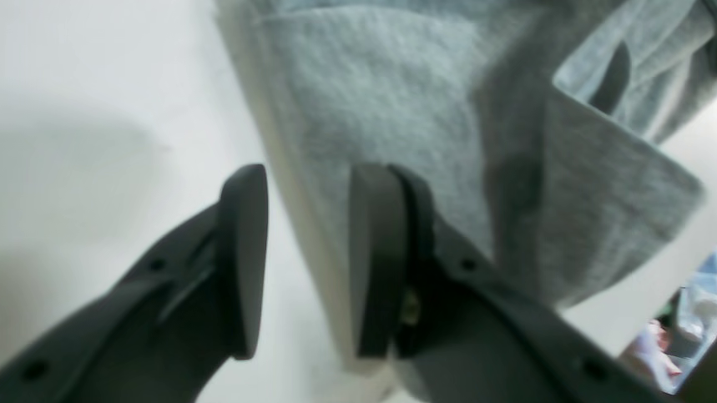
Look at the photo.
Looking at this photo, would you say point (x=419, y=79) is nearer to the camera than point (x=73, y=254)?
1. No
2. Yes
1.
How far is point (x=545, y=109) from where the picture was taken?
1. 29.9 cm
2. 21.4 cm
2.
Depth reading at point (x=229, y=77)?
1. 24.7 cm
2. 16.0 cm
2.
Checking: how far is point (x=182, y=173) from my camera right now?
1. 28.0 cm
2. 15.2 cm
2.
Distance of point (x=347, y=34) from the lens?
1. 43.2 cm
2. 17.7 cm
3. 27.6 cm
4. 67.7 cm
2.
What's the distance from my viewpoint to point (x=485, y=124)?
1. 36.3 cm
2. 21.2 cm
2.
